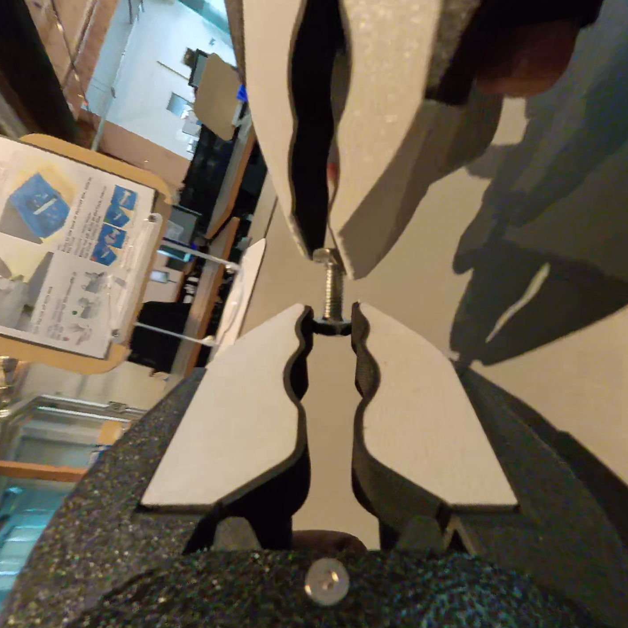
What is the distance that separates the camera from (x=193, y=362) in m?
1.716

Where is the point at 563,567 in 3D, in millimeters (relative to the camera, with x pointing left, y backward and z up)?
(-39, -51, -40)

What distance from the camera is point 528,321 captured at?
125mm

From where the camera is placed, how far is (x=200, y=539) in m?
0.059

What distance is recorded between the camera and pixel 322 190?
0.122 meters

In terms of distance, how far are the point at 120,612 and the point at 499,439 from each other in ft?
0.236

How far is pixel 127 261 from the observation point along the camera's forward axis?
593 mm

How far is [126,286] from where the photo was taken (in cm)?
59.0

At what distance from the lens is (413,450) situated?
71 millimetres

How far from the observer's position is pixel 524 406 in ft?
0.378

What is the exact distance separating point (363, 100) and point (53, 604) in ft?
0.359

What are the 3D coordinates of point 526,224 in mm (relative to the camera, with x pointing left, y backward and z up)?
(-85, -140, 34)

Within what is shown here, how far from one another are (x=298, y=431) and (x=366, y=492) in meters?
0.019

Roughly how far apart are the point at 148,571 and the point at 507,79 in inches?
4.73

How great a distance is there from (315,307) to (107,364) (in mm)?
431

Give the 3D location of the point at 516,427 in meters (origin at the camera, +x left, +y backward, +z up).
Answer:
(-0.046, -0.076, -0.026)

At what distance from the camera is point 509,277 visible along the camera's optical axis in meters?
0.138
